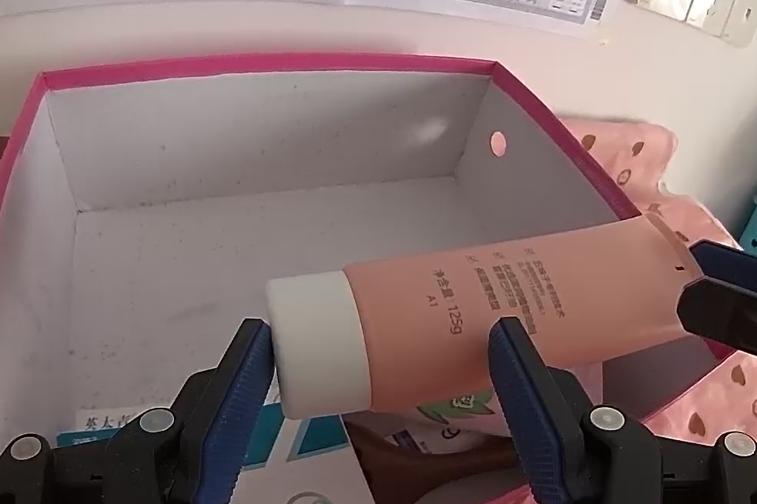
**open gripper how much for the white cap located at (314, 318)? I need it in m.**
Best guess: 0.023 metres.

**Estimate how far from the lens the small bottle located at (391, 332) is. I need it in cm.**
I'd say 11.8 centimetres.

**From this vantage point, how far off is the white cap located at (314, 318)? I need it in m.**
It's roughly 0.116 metres from the lens.

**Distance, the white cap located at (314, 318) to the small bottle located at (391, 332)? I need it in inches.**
Just about 0.8 inches.

